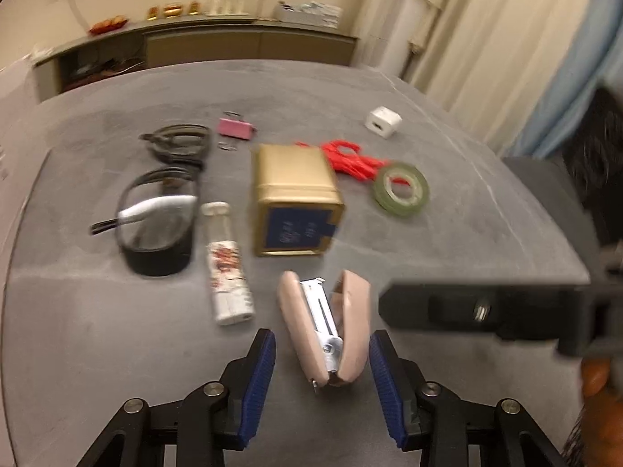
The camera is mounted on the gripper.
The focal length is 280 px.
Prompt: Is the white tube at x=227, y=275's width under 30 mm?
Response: Yes.

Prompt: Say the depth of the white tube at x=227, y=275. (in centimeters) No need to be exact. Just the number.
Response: 14

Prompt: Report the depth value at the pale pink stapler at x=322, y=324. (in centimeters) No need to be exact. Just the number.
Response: 12

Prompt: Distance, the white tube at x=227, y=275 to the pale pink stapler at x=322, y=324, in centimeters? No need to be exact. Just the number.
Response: 6

